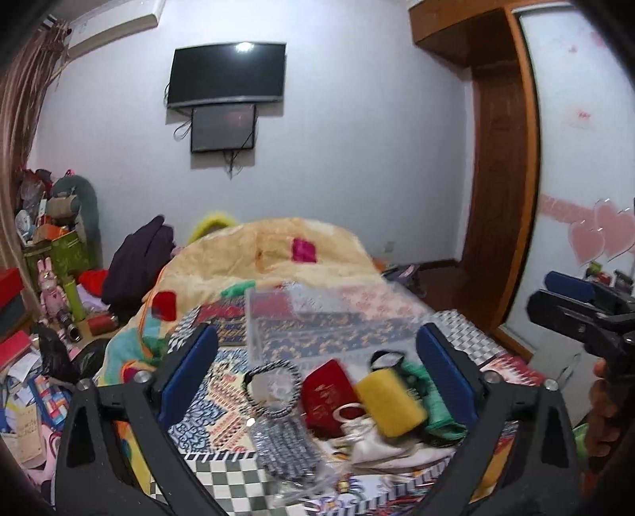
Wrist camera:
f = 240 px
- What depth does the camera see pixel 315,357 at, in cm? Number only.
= 32.4
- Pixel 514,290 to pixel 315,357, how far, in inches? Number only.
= 50.7
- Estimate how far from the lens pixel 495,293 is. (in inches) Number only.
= 65.3
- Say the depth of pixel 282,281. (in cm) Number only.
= 60.1
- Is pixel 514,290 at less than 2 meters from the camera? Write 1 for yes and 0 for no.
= 1
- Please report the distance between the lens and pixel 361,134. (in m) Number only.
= 1.533
